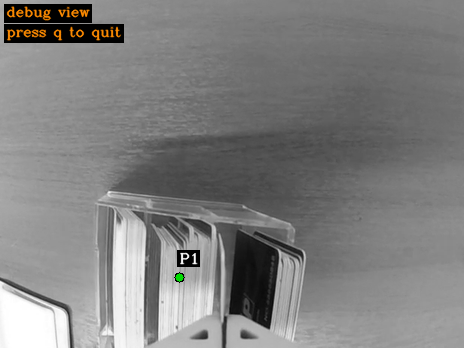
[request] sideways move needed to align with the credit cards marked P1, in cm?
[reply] 2.6 cm left
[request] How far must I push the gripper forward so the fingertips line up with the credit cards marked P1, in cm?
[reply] 3.6 cm
